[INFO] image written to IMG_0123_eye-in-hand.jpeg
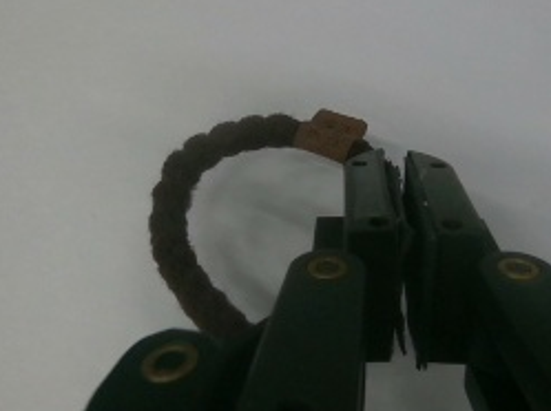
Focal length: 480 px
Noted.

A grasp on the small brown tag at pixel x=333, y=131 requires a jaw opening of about 11 mm.
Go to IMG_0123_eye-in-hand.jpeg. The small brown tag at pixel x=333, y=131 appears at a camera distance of 100 mm.
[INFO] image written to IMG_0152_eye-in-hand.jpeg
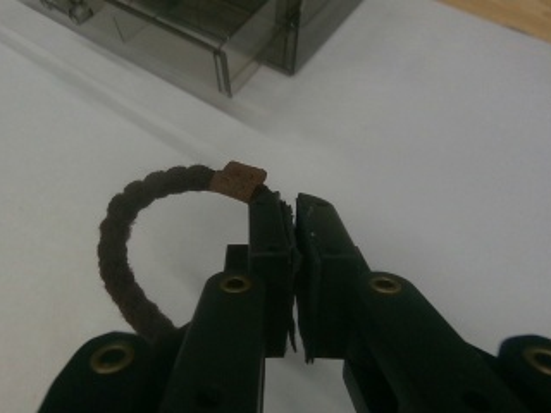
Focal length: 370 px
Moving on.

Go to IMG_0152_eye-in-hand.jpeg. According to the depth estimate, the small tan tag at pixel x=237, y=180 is 99 mm from the camera.
